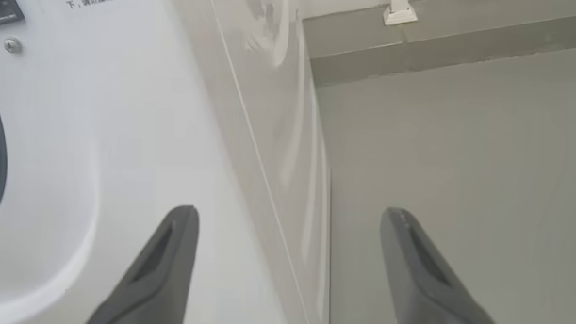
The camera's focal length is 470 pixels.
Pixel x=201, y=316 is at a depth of 319 mm.
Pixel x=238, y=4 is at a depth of 275 mm.
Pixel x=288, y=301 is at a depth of 324 mm.
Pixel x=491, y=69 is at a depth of 844 mm.
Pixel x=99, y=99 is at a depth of 216 mm.
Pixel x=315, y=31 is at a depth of 972 mm.
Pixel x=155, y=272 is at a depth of 82 mm.
